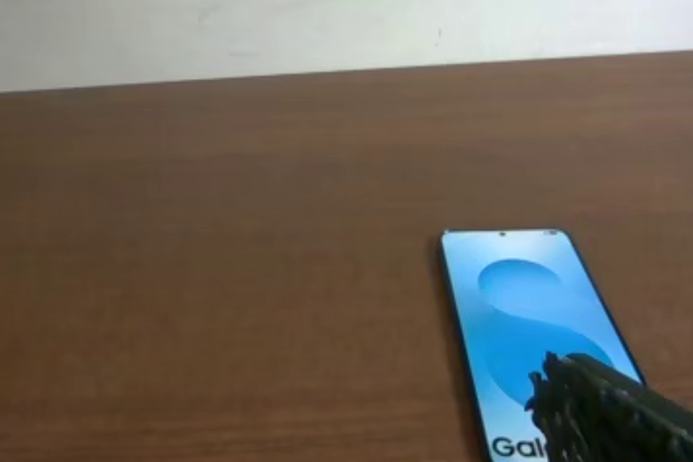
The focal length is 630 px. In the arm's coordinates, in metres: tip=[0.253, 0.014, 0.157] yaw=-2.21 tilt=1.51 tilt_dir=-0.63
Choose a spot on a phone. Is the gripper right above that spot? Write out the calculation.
Phone: at (528, 305)
Spot straight below the gripper: below the image
Gap right in the image: about 0.124 m
Gap up in the image: about 0.179 m
Image right, in the arm's axes = (cos(yaw), sin(yaw)) = (cos(-2.21), sin(-2.21)) = (-0.597, -0.803)
Image up, in the arm's axes = (-sin(yaw), cos(yaw)) = (0.803, -0.597)
Move = gap right * image right + gap up * image up = 0.124 * (-0.597, -0.803) + 0.179 * (0.803, -0.597) = (0.070, -0.206) m
Target = tip + move = (0.253, 0.014) + (0.070, -0.206) = (0.323, -0.192) m
Distance to move = sqrt(0.070^2 + (-0.206)^2) = 0.218 m
Lined up (within 0.02 m)? 0.218 >= 0.02, so no
